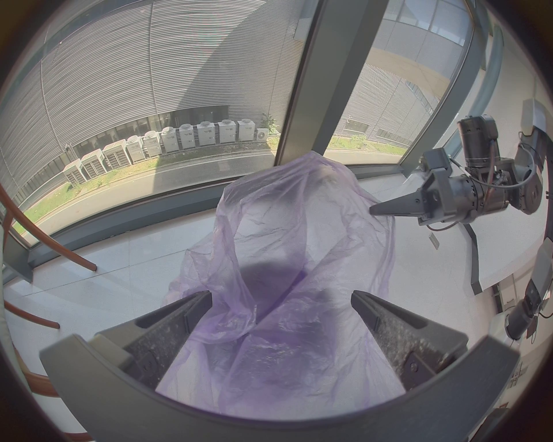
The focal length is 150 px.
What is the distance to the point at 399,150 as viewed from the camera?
1006 mm

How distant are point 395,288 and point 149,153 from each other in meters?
1.033

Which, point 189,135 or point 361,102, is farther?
point 361,102

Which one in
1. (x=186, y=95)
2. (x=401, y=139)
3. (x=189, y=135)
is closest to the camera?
(x=186, y=95)

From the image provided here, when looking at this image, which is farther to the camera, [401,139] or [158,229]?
[401,139]

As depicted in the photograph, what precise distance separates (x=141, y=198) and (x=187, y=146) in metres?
0.264

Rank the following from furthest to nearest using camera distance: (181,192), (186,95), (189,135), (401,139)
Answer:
(401,139)
(181,192)
(189,135)
(186,95)

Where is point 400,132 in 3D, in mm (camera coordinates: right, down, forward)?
(912, -656, 796)

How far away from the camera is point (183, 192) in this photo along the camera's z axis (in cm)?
49.4

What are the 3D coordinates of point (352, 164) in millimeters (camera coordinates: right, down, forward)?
(500, -374, 890)

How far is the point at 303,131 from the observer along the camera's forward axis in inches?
16.10

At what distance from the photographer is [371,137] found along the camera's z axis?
2.411 ft

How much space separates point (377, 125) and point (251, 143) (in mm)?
747

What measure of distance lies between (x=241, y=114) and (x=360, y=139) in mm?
679

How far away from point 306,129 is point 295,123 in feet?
0.197

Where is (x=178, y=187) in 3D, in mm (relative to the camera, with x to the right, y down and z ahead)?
(-370, -127, 495)

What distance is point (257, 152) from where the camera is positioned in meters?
0.541

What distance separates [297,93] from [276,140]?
0.192 metres

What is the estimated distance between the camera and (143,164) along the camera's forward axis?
36.6 centimetres

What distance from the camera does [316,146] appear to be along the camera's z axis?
15.85 inches

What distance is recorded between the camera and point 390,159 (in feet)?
3.497

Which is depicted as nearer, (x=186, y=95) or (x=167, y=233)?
(x=186, y=95)

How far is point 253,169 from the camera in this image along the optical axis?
0.595 metres
